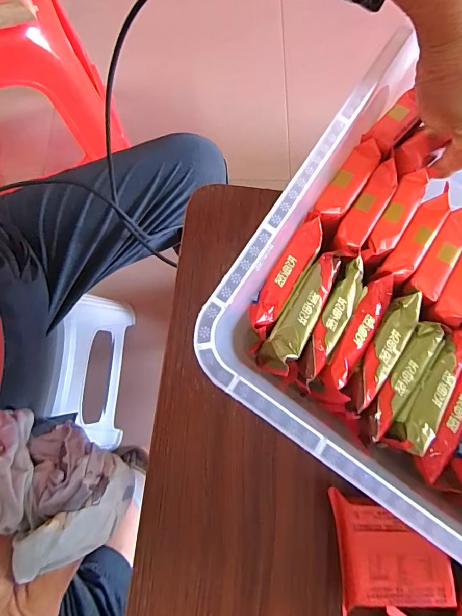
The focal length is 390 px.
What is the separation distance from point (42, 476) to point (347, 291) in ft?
0.760

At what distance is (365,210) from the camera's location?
276 mm

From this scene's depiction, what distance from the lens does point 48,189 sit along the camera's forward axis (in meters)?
0.455

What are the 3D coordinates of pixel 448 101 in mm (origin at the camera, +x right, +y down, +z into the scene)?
(126, -121, 213)

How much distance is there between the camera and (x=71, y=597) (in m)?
0.454

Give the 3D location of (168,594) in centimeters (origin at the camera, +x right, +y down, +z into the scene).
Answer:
(-4.3, 18.6, 29.6)

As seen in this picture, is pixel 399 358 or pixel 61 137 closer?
pixel 399 358

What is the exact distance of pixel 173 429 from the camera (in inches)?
12.09

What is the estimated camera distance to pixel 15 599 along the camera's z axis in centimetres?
26.8

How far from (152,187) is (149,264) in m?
0.390

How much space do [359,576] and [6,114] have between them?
3.574ft

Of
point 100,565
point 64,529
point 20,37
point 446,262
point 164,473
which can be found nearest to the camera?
point 64,529

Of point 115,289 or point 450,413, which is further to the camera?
point 115,289

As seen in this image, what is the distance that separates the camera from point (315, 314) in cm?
25.1

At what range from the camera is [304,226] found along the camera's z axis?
263 millimetres

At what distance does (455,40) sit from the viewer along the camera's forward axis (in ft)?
0.597

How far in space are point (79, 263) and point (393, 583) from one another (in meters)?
0.415

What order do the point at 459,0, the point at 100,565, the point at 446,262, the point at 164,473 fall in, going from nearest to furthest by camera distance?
the point at 459,0, the point at 446,262, the point at 164,473, the point at 100,565

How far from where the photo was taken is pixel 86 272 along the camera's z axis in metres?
0.486

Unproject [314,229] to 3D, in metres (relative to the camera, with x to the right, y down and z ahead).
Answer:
(0.057, -0.057, 0.263)

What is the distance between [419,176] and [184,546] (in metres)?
0.312

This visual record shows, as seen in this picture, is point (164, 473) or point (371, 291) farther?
point (164, 473)

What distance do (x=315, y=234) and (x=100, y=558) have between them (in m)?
0.506
